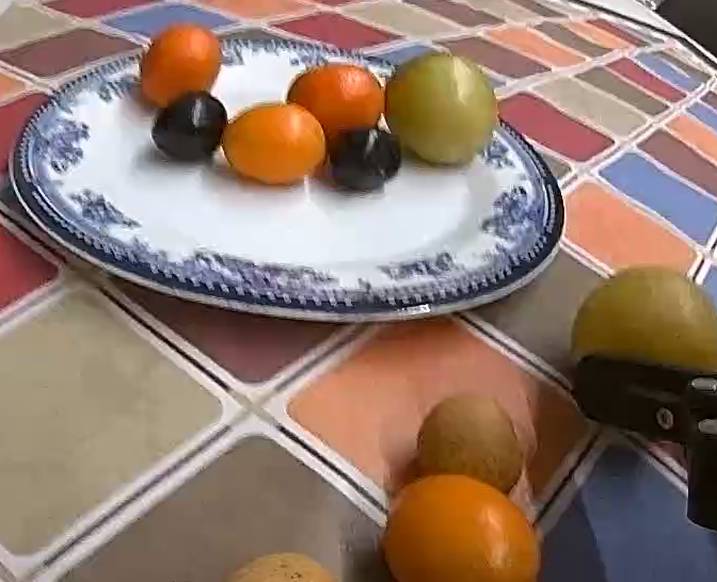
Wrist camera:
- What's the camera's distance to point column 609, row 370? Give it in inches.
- about 6.5 in
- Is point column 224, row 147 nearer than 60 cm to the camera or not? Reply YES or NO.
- YES
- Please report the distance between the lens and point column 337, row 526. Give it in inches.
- about 5.8 in
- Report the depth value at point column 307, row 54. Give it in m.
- about 0.340 m
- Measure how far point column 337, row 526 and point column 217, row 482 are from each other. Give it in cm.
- about 3.1 cm
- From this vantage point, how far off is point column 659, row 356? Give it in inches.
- about 6.7 in
